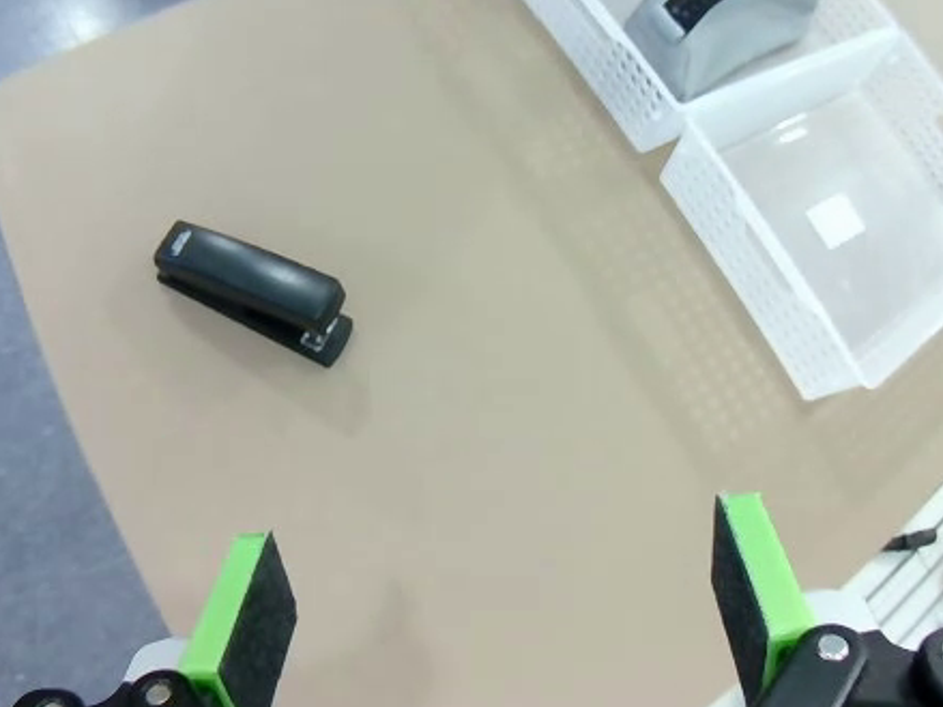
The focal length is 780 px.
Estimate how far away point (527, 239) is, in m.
0.508
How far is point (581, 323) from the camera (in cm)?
49.4
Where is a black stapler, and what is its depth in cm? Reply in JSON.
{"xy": [291, 301], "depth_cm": 40.4}
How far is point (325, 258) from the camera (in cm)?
47.9
